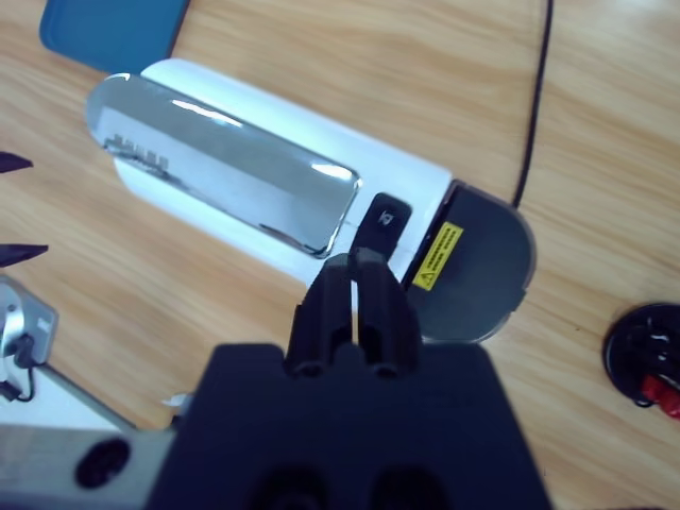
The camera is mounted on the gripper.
Give the depth of the spot at pixel (427, 191) relative to the camera.
A. 52.0 cm
B. 15.9 cm
C. 35.0 cm
D. 23.6 cm
B
is the spot at pixel (311, 136) closer than 10 cm to the camera
A. No
B. Yes
A
What distance separates the spot at pixel (116, 117) from the spot at pixel (427, 191)?
A. 2.3 cm
B. 4.5 cm
C. 18.0 cm
D. 9.0 cm
C
closer to camera: the spot at pixel (163, 310) or the spot at pixel (649, 142)?
A. the spot at pixel (649, 142)
B. the spot at pixel (163, 310)
A
